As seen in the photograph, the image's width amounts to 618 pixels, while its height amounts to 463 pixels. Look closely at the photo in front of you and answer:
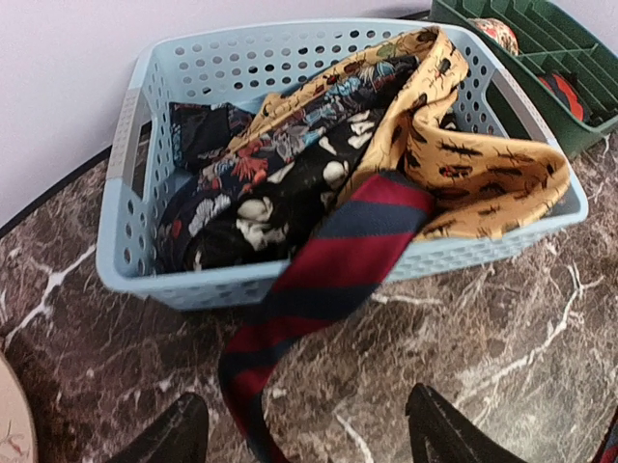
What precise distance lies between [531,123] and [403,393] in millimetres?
213

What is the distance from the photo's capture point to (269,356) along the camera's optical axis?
16.8 centimetres

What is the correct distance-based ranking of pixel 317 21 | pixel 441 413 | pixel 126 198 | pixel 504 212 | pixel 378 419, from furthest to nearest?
pixel 317 21, pixel 378 419, pixel 126 198, pixel 504 212, pixel 441 413

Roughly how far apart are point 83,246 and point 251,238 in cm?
16.6

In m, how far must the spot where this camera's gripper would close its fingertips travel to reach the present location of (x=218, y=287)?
0.086

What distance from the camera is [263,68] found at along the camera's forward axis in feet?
0.878

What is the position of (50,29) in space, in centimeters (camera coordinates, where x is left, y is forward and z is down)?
(19.7, 17.4, -16.1)

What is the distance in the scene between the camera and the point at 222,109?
283 millimetres

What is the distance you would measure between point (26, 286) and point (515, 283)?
0.409 metres

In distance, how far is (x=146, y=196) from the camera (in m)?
0.198

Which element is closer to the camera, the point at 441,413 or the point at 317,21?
the point at 441,413

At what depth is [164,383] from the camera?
192mm

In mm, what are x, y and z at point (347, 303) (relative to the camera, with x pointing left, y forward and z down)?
(-20, 140, 30)

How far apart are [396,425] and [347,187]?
157mm

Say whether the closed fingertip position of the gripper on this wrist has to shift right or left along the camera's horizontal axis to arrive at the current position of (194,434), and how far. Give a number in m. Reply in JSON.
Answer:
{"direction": "left", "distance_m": 0.030}

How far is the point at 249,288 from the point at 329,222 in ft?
0.188

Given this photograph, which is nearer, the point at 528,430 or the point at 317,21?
the point at 528,430

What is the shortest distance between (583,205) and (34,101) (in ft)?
1.407

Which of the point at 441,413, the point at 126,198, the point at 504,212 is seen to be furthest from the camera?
the point at 126,198

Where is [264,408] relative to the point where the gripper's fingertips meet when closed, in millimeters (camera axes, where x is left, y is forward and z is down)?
(26, 96, 57)

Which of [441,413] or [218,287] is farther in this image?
[218,287]

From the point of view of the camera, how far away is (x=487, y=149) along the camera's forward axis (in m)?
0.165

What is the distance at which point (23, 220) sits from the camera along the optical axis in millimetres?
243

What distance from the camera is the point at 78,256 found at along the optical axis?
0.229m

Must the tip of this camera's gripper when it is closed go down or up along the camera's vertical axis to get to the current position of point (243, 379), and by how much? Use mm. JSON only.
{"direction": "down", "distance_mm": 30}

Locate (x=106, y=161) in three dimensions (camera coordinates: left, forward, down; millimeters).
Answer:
(183, 271, -67)

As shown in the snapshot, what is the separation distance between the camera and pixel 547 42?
11.99 inches
